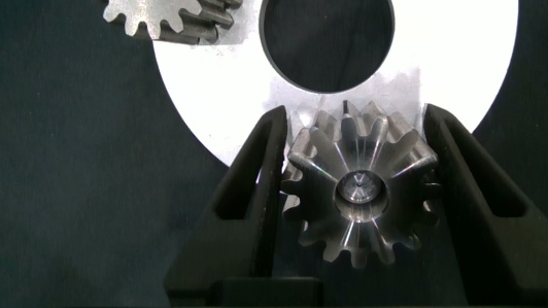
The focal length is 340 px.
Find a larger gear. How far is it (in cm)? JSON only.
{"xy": [357, 194], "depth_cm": 10.3}
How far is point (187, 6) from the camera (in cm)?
10.1
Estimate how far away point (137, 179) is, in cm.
15.2
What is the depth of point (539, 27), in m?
0.12
